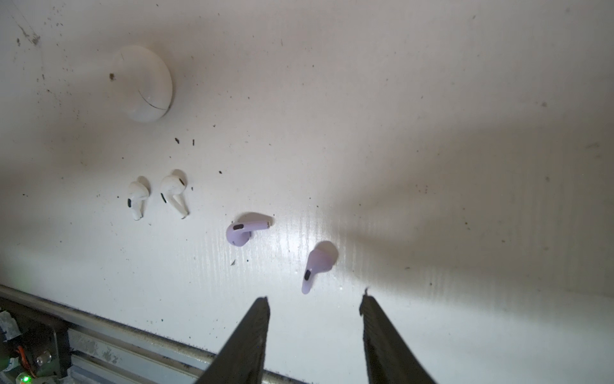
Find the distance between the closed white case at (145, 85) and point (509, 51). 0.215 meters
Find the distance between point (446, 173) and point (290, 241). 0.102 meters
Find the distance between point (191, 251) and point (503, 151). 0.218 meters
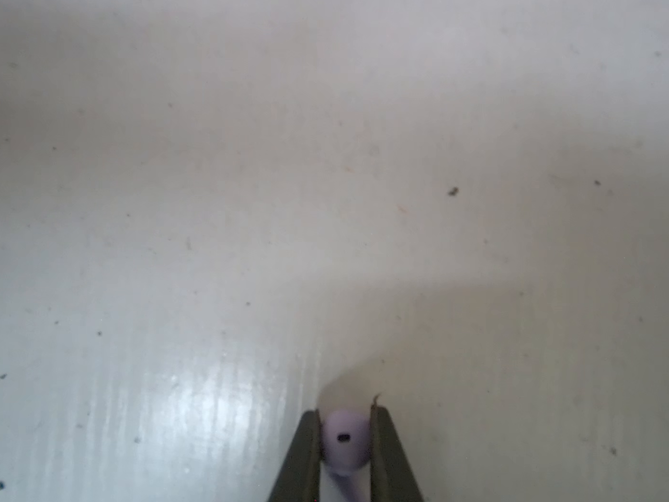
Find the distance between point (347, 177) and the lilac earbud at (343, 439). 0.072 meters
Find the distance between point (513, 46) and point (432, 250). 0.065 meters
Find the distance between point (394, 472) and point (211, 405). 0.061 meters
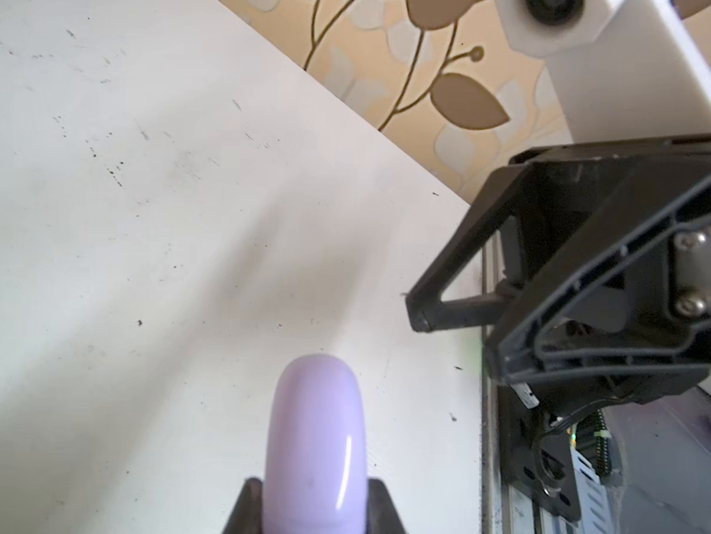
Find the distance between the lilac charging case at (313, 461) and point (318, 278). 0.241 meters
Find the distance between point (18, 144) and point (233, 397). 0.196 meters
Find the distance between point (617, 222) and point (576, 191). 0.042 meters
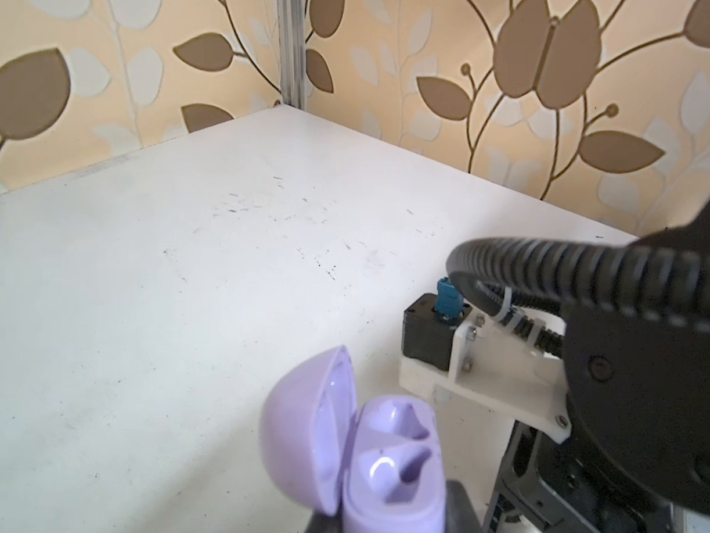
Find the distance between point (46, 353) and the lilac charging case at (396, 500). 0.364 meters
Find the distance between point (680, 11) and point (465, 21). 0.281 meters
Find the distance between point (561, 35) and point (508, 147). 0.164 meters
